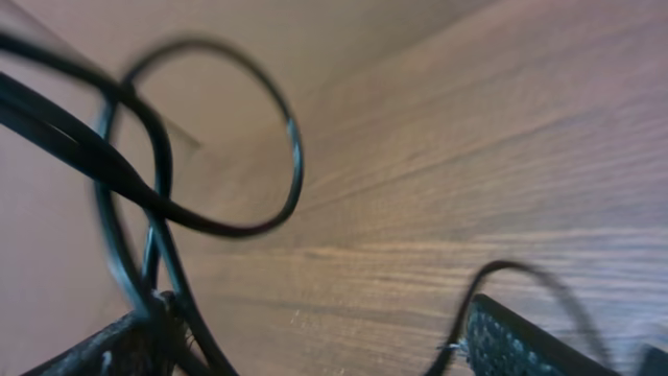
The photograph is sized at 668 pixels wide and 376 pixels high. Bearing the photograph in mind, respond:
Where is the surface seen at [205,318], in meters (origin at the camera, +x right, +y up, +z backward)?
(-0.194, -0.203, -0.520)

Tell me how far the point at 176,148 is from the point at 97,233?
322 millimetres

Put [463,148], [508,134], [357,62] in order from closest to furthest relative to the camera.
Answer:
[508,134], [463,148], [357,62]

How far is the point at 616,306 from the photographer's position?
0.220m

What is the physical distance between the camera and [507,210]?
302mm

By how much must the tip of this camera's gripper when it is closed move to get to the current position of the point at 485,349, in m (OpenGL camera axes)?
(0.038, -0.005, 0.012)

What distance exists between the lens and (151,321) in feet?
0.243

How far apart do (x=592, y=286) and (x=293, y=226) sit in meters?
0.357

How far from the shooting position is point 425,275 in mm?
321

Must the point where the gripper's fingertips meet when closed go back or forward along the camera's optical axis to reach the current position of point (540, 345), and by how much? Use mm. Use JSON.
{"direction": "back", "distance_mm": 30}

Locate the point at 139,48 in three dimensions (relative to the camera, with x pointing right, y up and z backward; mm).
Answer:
(-436, 313, -764)

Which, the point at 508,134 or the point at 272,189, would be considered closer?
the point at 508,134

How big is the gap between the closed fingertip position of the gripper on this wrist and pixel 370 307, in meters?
0.263

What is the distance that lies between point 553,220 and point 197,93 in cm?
81.0

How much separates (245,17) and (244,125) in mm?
318

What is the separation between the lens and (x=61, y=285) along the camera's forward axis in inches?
30.80

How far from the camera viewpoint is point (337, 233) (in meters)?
0.431

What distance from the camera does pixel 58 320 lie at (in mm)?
770

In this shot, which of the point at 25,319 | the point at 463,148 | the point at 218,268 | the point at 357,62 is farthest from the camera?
the point at 25,319

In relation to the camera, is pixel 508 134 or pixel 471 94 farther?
pixel 471 94

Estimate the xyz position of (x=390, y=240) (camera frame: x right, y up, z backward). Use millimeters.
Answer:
(65, -59, -369)

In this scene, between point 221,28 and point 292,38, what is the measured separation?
147mm

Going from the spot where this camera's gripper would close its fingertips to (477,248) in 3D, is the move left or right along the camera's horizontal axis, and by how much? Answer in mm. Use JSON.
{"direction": "right", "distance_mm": 131}

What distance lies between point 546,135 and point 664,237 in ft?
0.415

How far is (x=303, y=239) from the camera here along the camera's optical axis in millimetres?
469

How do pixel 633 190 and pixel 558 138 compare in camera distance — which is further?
pixel 558 138

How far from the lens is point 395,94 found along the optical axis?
1.699 ft
